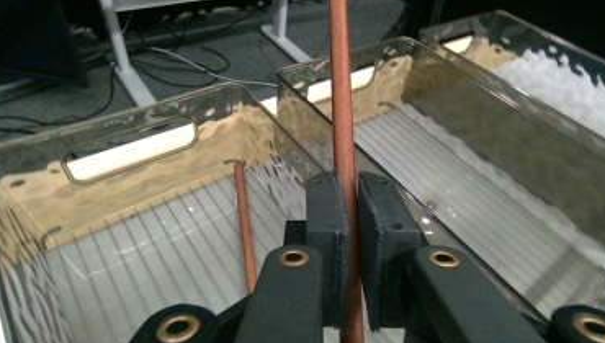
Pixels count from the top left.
Can you tell how far the point at 316,296 is from the camera?
A: 0.061 m
B: 0.034 m
C: 0.110 m
=> A
Depth-wise, which is further back, the point at 573,165 or the point at 355,89?
A: the point at 573,165
B: the point at 355,89
=> B
Is the point at 491,227 nearer the camera than the point at 59,36, or is it the reverse?
A: the point at 59,36
B: the point at 491,227
=> B
Give me the depth of the point at 44,190.
A: 0.442 m
B: 0.222 m
C: 0.112 m
=> B
how far apart the point at 491,227 and the point at 44,190
A: 0.519 m
B: 0.199 m
C: 0.321 m
D: 0.123 m
=> C
How much distance separates the camera from the point at 58,245?
A: 0.066 m
B: 0.125 m
C: 0.035 m
D: 0.236 m
=> D
